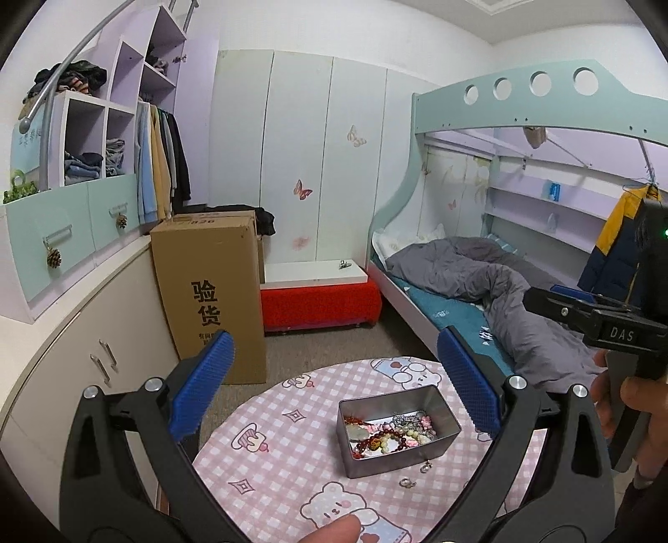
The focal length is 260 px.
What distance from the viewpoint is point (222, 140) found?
4.470 ft

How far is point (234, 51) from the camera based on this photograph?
3.800ft

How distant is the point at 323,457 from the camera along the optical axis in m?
0.265

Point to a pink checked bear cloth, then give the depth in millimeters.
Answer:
(272,459), 252 millimeters

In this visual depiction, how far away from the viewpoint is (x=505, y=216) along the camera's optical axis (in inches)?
70.88

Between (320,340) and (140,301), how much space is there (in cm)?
109.1

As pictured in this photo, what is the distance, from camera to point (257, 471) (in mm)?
230

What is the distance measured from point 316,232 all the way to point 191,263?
0.965m

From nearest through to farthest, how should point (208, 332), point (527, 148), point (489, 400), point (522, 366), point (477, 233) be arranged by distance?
point (489, 400) → point (522, 366) → point (208, 332) → point (527, 148) → point (477, 233)

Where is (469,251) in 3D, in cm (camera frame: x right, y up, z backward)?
(87.9, 4.2, -154.3)

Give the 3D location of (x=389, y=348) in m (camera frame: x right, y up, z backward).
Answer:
(0.331, -0.562, -1.511)

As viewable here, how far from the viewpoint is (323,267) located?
1694 millimetres

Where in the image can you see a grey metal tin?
[448, 435]

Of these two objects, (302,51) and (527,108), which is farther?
(302,51)

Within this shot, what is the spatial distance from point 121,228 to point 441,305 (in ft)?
4.843

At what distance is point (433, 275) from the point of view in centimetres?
137.1

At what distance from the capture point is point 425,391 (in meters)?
0.320

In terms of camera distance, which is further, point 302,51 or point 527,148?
point 527,148

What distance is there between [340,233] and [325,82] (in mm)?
1041
